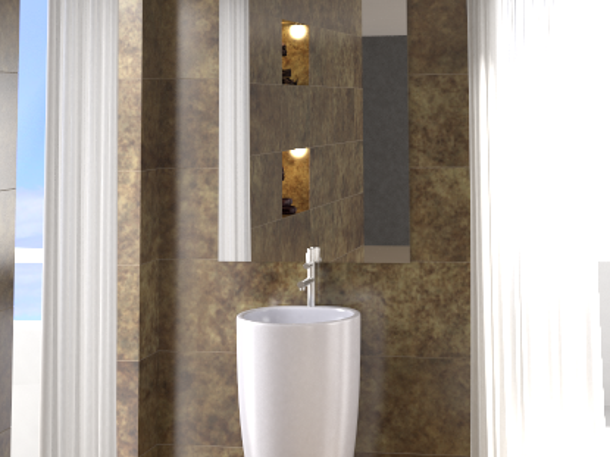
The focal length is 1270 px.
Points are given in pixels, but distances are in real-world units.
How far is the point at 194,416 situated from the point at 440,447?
3.20 ft

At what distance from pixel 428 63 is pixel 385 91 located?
7.9 inches

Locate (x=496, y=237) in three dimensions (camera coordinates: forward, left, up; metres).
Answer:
(4.86, -0.72, -0.03)

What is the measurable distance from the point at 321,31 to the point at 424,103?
0.50 metres

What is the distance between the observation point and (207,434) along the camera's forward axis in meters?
5.27

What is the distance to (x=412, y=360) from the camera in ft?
16.5

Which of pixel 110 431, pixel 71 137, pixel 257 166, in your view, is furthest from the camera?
pixel 257 166

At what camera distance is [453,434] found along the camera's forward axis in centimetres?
502

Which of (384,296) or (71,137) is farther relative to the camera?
(384,296)

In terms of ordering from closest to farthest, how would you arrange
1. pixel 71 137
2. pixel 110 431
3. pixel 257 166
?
pixel 71 137, pixel 110 431, pixel 257 166

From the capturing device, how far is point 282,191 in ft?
16.7

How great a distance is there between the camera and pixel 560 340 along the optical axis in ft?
15.9

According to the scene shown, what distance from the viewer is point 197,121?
517 cm

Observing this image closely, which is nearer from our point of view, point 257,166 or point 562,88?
point 562,88

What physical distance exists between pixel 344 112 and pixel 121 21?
948 mm

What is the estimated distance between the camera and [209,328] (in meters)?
5.23

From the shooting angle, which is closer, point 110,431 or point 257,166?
point 110,431

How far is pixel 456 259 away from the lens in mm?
4953

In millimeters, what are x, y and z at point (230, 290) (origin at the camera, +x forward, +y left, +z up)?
(5198, 290, -229)

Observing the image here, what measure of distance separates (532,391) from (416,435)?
0.49 metres

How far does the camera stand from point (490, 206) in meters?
4.87

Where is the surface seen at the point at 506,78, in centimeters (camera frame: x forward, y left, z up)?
(479, -76, 56)

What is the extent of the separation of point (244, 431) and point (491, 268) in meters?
1.07
